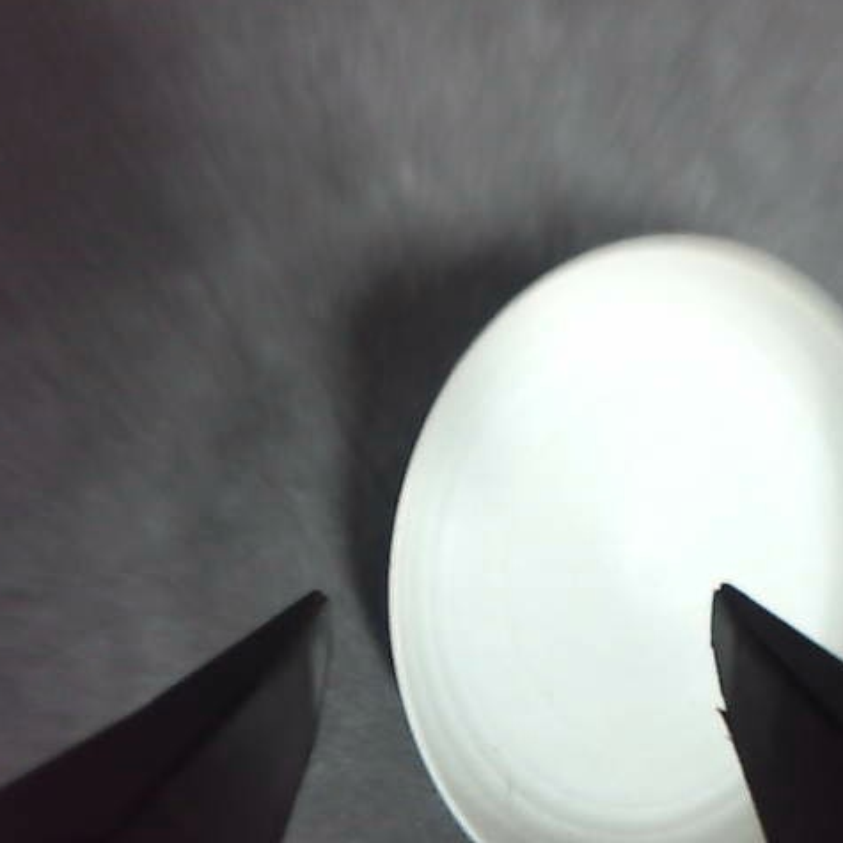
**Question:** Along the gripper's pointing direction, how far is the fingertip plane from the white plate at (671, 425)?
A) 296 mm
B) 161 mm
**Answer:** B

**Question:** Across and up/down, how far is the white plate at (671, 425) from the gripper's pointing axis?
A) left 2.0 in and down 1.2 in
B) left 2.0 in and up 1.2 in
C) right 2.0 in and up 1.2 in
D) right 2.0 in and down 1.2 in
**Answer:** D

